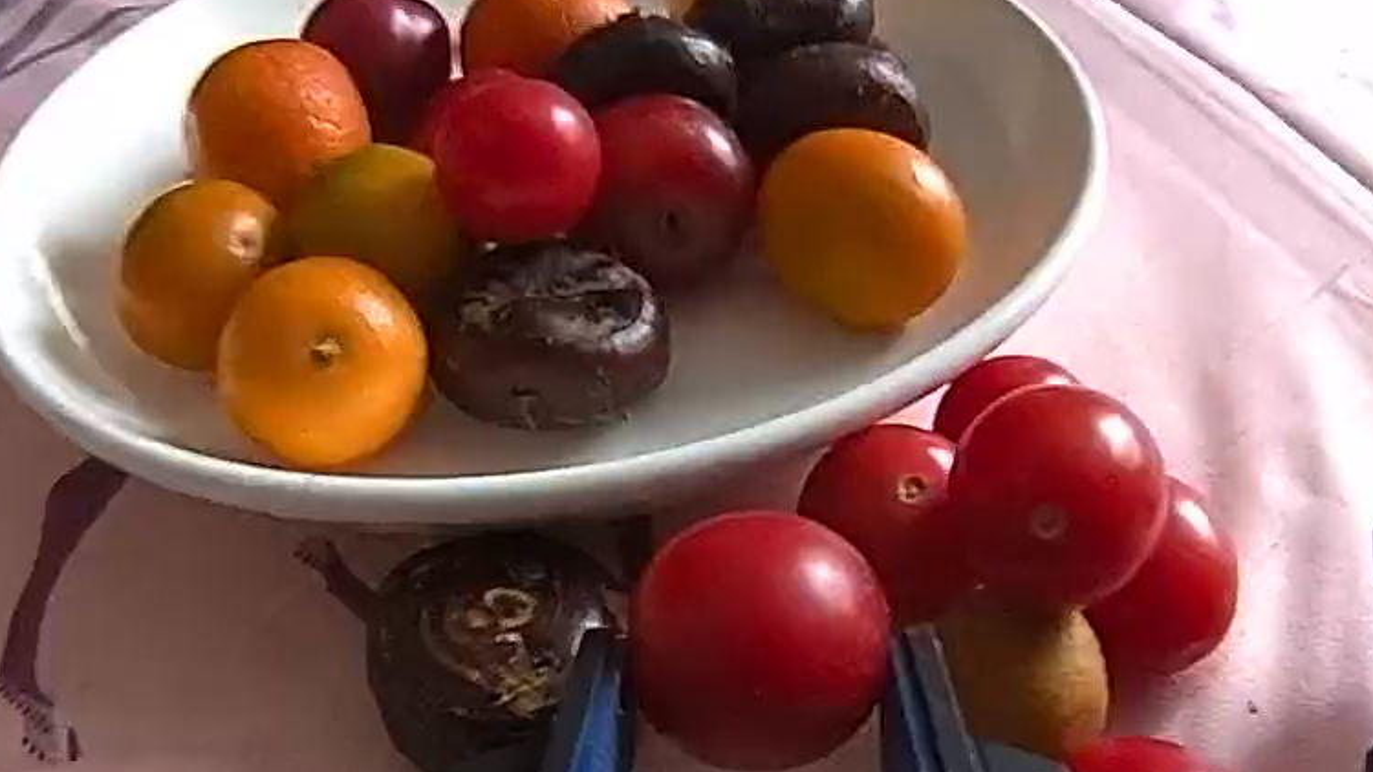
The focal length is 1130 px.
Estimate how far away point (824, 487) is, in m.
0.165
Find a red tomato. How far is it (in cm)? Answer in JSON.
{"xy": [758, 637], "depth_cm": 11.1}
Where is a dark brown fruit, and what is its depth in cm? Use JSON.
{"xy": [476, 637], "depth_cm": 14.7}
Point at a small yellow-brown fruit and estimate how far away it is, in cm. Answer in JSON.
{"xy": [1037, 677], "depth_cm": 13.9}
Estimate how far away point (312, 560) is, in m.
0.184
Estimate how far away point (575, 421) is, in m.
0.187
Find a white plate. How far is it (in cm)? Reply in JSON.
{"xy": [1005, 207], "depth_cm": 23.2}
